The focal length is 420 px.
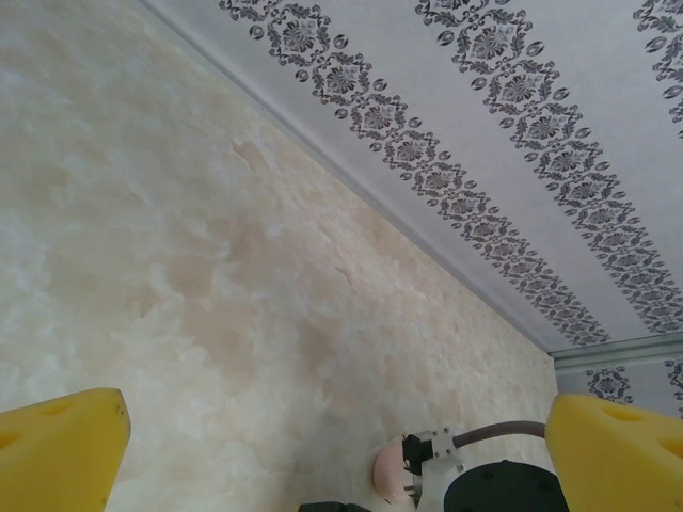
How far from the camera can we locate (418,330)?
522 millimetres

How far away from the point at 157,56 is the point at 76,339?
9.85 inches

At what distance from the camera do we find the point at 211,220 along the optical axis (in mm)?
351

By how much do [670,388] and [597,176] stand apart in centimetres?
50.3

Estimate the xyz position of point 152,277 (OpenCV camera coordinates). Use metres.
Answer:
(-0.130, 0.013, 0.299)

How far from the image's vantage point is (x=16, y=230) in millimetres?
248

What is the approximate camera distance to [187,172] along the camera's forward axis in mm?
347

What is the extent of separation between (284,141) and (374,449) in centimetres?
32.6

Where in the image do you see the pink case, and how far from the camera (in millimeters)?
[386,470], 383 millimeters

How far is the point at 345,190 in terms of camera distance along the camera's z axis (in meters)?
0.499

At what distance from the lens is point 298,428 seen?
1.146 feet

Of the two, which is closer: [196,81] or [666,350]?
[196,81]

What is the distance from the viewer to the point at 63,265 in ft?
0.853

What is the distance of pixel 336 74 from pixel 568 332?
674 millimetres

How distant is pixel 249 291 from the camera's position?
1.168ft

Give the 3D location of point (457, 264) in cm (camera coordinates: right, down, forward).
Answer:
(19.2, 0.7, 65.8)

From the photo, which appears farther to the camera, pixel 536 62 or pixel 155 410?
pixel 536 62

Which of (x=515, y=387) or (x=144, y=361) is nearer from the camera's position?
(x=144, y=361)
